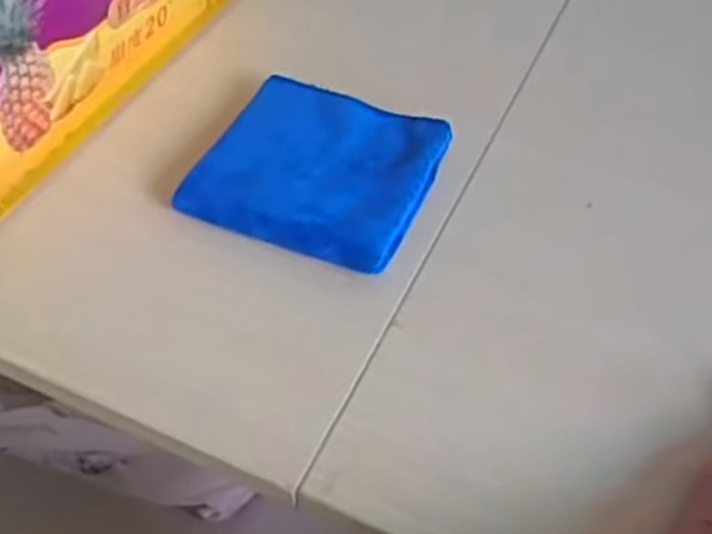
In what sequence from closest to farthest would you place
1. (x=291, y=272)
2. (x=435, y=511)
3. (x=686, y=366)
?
(x=435, y=511) → (x=686, y=366) → (x=291, y=272)

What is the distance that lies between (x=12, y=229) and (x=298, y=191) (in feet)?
0.673

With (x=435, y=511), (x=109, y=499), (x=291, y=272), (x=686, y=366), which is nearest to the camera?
(x=435, y=511)

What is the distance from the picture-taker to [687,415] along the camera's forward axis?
0.541 m

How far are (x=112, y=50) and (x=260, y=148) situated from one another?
0.488ft

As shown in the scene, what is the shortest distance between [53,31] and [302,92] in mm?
195

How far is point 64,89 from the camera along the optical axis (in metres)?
0.635

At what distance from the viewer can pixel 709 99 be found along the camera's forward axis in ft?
3.353

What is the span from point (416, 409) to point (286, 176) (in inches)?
8.33

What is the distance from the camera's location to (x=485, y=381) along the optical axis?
20.61 inches

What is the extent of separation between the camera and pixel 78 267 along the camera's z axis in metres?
0.606

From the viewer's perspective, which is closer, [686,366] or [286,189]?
[686,366]

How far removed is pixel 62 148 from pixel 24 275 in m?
0.131

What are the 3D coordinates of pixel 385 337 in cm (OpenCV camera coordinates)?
(2.0, 4.8, 56.4)

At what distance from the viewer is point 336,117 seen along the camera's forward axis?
2.208ft

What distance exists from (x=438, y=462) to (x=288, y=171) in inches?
9.96

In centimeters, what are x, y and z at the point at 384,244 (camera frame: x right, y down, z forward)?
(2.0, -1.6, 58.7)

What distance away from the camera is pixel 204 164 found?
633 millimetres

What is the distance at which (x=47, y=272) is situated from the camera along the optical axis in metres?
0.600

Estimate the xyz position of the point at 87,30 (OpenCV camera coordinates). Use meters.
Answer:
(-0.200, -0.176, 0.627)

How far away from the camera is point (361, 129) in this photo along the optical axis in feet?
2.196

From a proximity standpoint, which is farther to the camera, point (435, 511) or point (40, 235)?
point (40, 235)

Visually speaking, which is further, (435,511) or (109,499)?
(109,499)
